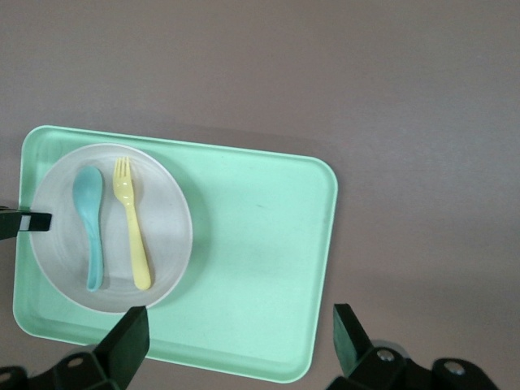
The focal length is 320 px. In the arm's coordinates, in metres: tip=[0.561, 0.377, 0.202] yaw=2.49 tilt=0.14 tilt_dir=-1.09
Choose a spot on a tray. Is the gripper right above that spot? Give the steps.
Tray: at (260, 244)
Where the gripper would land: (273, 238)
Offset right in the picture ≈ -0.015 m
Offset up in the picture ≈ -0.007 m
Picture right, in the arm's axes = (cos(yaw), sin(yaw)) = (cos(2.49), sin(2.49)) = (-0.795, 0.606)
Picture up, in the arm's axes = (-sin(yaw), cos(yaw)) = (-0.606, -0.795)
Move = offset right × picture right + offset up × picture up = -0.015 × (-0.795, 0.606) + (-0.007) × (-0.606, -0.795) = (0.016, -0.004) m
Target = tip + move = (0.561, 0.377) + (0.016, -0.004) = (0.577, 0.373) m
Length of the move = √(0.016² + (-0.004)²) = 0.016 m
Lined up (within 0.02 m)? 0.016 < 0.02, so yes
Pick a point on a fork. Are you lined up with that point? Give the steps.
Fork: at (132, 228)
Where the gripper would land: (273, 238)
Offset right in the picture ≈ -0.165 m
Offset up in the picture ≈ 0.011 m
Picture right, in the arm's axes = (cos(yaw), sin(yaw)) = (cos(2.49), sin(2.49)) = (-0.795, 0.606)
Picture up, in the arm's axes = (-sin(yaw), cos(yaw)) = (-0.606, -0.795)
Move = offset right × picture right + offset up × picture up = -0.165 × (-0.795, 0.606) + 0.011 × (-0.606, -0.795) = (0.125, -0.109) m
Target = tip + move = (0.561, 0.377) + (0.125, -0.109) = (0.686, 0.268) m
Length of the move = √(0.125² + (-0.109)²) = 0.166 m
Lined up (within 0.02 m)? 0.166 ≥ 0.02, so no
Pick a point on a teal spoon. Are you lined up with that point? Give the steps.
Teal spoon: at (89, 219)
Where the gripper would land: (273, 238)
Offset right in the picture ≈ -0.212 m
Offset up in the picture ≈ 0.023 m
Picture right, in the arm's axes = (cos(yaw), sin(yaw)) = (cos(2.49), sin(2.49)) = (-0.795, 0.606)
Picture up, in the arm's axes = (-sin(yaw), cos(yaw)) = (-0.606, -0.795)
Move = offset right × picture right + offset up × picture up = -0.212 × (-0.795, 0.606) + 0.023 × (-0.606, -0.795) = (0.155, -0.147) m
Target = tip + move = (0.561, 0.377) + (0.155, -0.147) = (0.716, 0.230) m
Length of the move = √(0.155² + (-0.147)²) = 0.214 m
Lined up (within 0.02 m)? 0.214 ≥ 0.02, so no
